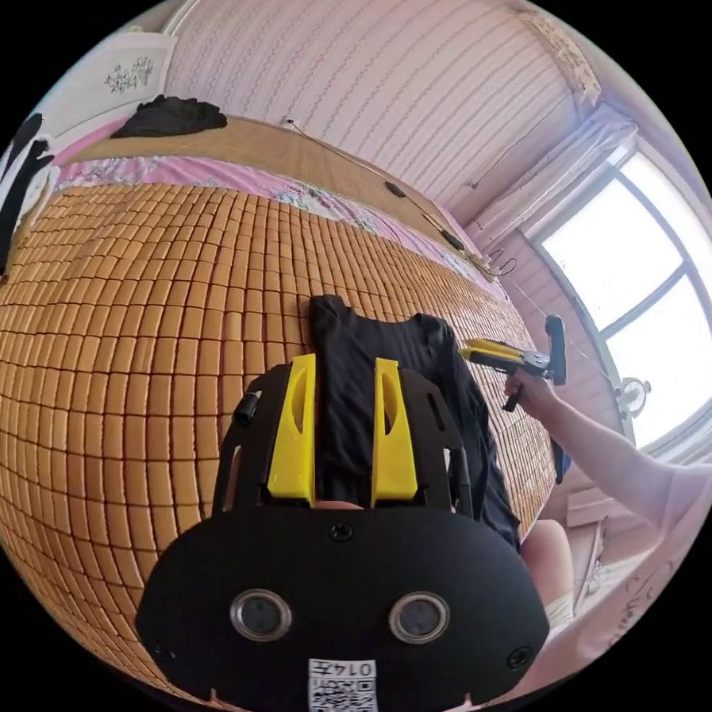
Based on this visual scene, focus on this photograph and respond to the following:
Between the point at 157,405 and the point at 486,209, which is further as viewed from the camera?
the point at 486,209

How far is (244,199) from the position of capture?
0.331 meters

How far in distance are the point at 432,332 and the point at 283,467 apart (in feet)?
1.300

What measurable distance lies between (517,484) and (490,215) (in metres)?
1.958

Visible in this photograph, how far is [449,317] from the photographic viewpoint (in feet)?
1.736

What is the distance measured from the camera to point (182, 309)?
7.63 inches

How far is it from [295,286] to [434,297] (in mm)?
364

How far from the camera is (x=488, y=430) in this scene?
0.374 m

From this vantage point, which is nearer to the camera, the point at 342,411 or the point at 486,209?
the point at 342,411

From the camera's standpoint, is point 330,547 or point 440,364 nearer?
point 330,547

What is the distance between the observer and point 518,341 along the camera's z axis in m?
0.851

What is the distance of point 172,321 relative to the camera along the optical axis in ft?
0.599

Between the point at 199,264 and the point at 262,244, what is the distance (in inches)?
4.23

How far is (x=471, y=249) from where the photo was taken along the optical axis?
115.6 cm

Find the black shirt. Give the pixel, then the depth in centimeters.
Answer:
(394, 343), 35.3 centimeters

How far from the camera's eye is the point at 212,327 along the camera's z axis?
20.6 centimetres

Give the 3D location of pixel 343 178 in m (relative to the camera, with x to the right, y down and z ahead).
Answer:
(-0.043, -0.652, 0.673)

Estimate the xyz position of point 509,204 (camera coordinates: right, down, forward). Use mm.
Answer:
(1236, -1204, 1289)
